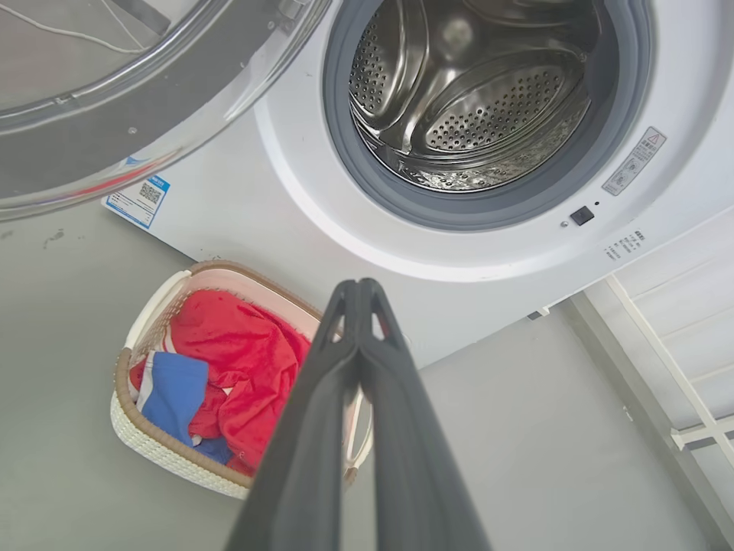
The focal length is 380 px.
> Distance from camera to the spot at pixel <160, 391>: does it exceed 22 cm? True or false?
true
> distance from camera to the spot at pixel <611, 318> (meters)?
about 1.868 m
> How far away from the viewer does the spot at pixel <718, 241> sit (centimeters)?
about 151.7 cm
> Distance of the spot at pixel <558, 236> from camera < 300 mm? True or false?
false
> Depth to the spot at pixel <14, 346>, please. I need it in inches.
about 17.1 in
